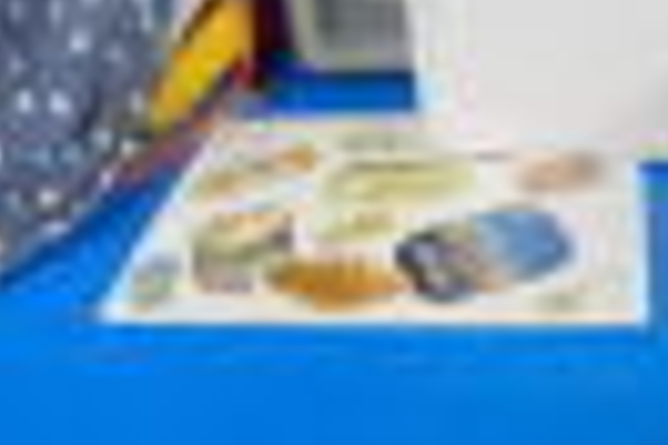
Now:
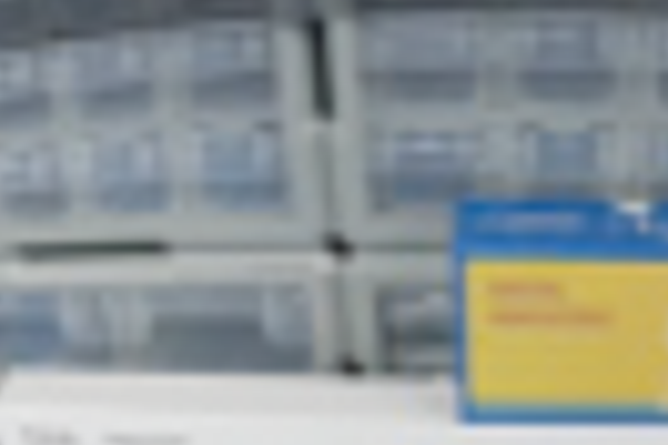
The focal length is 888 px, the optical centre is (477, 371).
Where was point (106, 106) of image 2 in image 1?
out of view
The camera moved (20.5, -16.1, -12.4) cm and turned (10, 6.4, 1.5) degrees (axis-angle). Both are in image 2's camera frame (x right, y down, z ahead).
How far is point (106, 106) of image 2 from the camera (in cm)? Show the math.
In image 1: out of view, so can't triangulate
Depth ≈ 40.4 cm
